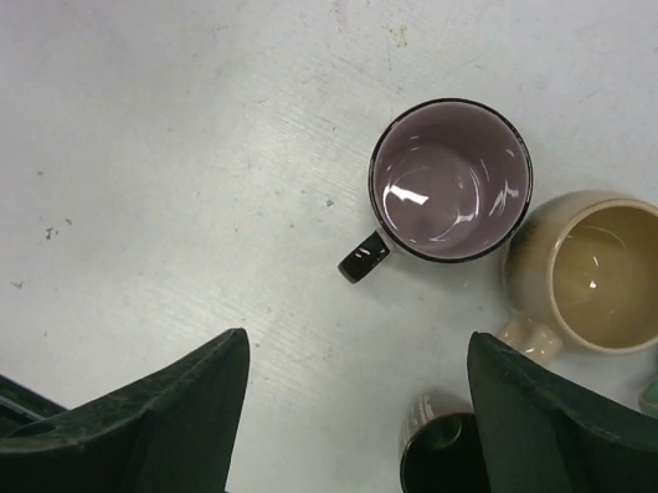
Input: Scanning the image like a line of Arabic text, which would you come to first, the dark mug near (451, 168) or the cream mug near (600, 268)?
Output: The cream mug.
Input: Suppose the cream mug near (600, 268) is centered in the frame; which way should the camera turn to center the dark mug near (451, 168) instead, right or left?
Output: Left.
